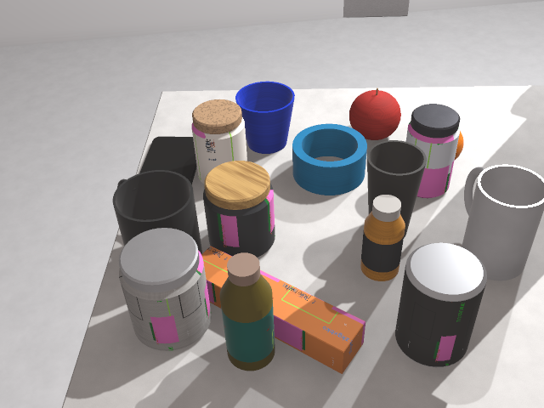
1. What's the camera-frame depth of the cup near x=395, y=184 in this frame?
Approx. 0.695 m
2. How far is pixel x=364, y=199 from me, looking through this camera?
Approx. 0.831 m
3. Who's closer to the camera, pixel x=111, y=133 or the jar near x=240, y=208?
The jar near x=240, y=208
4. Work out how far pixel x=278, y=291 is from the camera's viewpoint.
Approx. 0.664 m
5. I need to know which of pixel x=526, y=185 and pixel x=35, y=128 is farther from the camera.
Pixel x=35, y=128
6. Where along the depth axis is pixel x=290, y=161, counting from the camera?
Approx. 0.900 m
